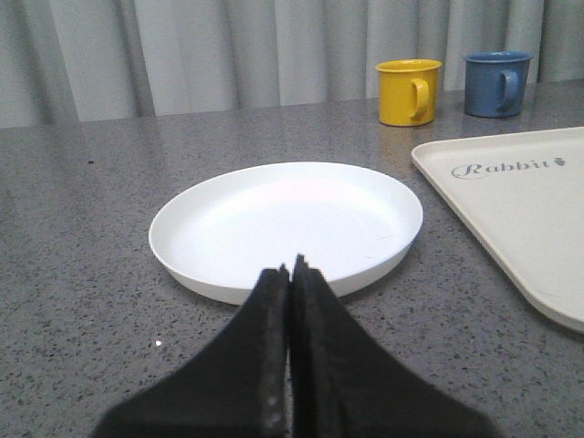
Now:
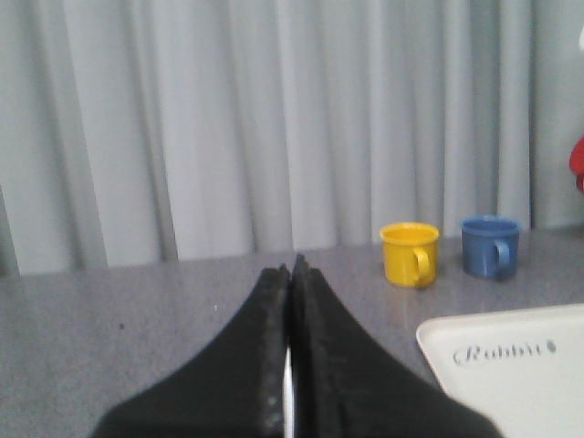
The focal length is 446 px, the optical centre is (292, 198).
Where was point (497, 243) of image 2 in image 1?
[505, 72]
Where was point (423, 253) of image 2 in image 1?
[423, 82]
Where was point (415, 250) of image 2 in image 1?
[414, 80]
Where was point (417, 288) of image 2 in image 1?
[413, 126]
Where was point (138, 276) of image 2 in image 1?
[111, 128]
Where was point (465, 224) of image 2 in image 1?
[471, 58]
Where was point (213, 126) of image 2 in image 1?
out of view
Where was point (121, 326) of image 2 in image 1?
[91, 163]
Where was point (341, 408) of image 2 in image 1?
on the gripper
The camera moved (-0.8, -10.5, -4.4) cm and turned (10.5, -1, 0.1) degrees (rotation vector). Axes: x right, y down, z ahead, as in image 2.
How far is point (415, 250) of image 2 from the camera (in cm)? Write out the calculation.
In image 1: (414, 80)
Lens distortion: small
With the camera's turn undone = (414, 80) rotated by (-10.5, 1, -0.1) degrees = (418, 164)
Disparity in y = 164 - 250 = -86 px
Pixels from centre = 164 - 198 = -34 px
Depth = (focal length * move down - pixels from centre * move ahead) / disparity = (446 * (-10.5) - (-34) * (-4.4)) / (-86) = (-4683 - 149.6) / (-86) = -4832.6 / (-86) = 56.2 cm
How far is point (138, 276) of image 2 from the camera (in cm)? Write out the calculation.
In image 1: (111, 128)
Lens distortion: small
With the camera's turn undone = (111, 128) rotated by (-10.5, 1, -0.1) degrees = (122, 211)
Disparity in y = 211 - 276 = -65 px
Pixels from centre = 211 - 198 = 13 px
Depth = (focal length * move down - pixels from centre * move ahead) / disparity = (446 * (-10.5) - 13 * (-4.4)) / (-65) = (-4683 - (-57.2)) / (-65) = -4625.8 / (-65) = 71.2 cm
